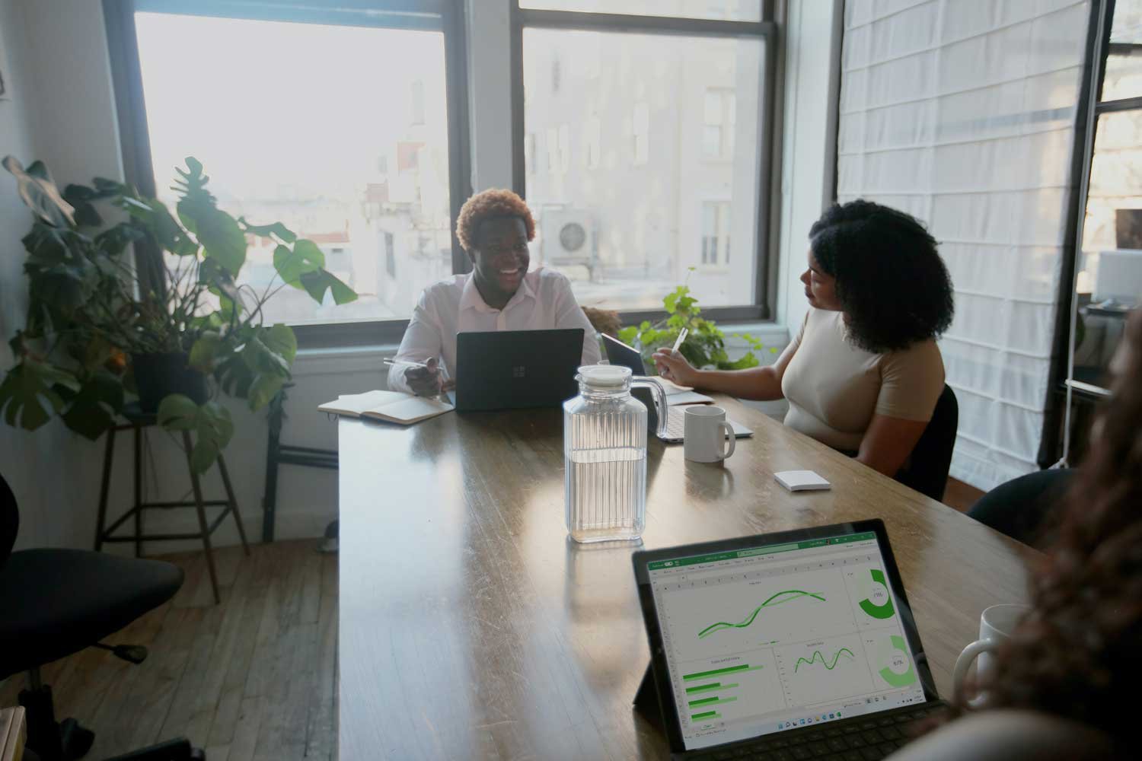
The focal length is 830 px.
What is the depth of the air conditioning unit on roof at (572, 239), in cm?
371.1
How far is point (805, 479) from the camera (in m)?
1.602
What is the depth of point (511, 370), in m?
2.176
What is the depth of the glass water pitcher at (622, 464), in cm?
133.9
